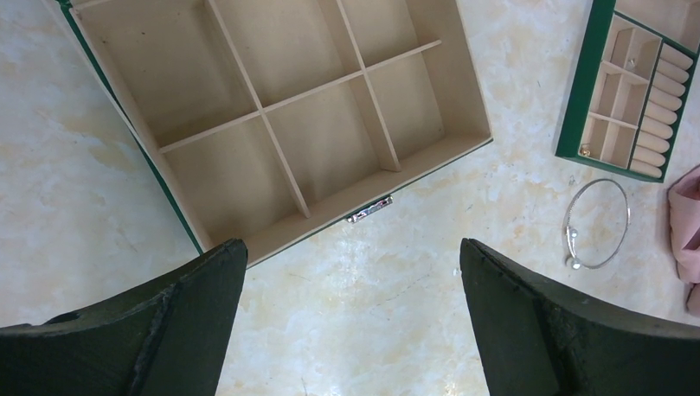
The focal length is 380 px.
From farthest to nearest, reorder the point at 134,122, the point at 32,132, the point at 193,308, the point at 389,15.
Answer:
the point at 389,15
the point at 32,132
the point at 134,122
the point at 193,308

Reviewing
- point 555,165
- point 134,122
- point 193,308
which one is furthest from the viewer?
point 555,165

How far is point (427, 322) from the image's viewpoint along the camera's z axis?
14.56 inches

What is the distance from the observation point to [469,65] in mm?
272

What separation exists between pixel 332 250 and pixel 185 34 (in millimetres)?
196

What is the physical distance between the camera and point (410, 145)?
1.074 feet

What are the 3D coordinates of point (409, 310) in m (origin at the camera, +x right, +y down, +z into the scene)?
(0.058, 0.109, 0.360)

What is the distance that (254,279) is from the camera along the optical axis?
0.301 m

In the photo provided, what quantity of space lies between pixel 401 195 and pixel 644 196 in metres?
0.346

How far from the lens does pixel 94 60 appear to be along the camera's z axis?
0.632ft

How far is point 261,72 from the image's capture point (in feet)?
0.899

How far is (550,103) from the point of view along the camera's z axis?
1.259 ft

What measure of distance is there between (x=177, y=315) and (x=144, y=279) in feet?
0.692

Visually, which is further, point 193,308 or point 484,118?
point 484,118

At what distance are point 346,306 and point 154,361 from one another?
0.264 meters

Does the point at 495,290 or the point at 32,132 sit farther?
the point at 32,132

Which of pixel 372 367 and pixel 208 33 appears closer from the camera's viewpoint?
pixel 208 33

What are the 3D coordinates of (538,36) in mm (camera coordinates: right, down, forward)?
(186, -159, 365)

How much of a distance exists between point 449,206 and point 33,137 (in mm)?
324

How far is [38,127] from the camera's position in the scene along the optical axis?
23.5cm

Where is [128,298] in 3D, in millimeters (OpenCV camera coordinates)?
(-52, 24, 88)

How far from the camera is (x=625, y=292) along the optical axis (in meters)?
0.477

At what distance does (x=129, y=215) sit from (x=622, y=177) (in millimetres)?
515
